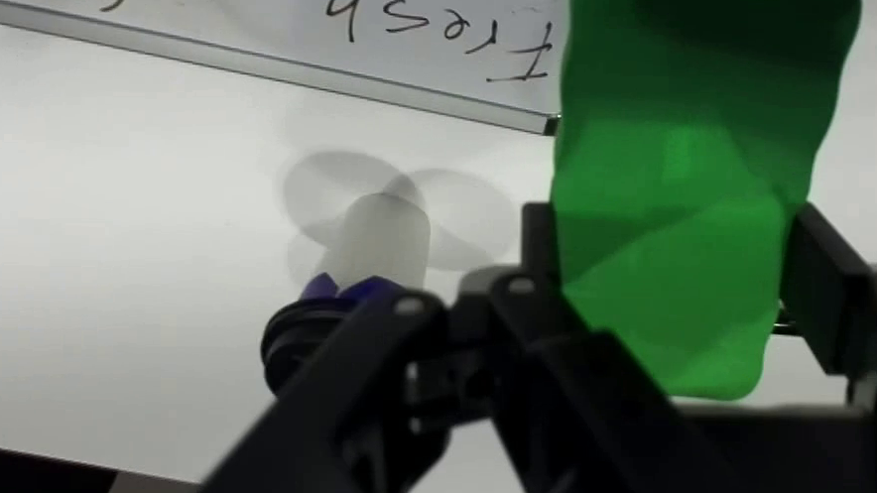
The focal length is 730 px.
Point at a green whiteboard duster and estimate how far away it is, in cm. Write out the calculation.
Location: (712, 33)
Edge pixels: (554, 156), (809, 184)
Size in the image = sqrt((809 - 554)^2 + (184 - 156)^2) = 257 px
Physical size: about 5.4 cm
Depth = focal length * physical size / size in the image = 730 * 5.4 / 257 = 15.3 cm
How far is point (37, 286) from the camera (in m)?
0.492
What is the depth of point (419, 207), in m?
0.417
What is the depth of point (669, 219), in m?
0.155
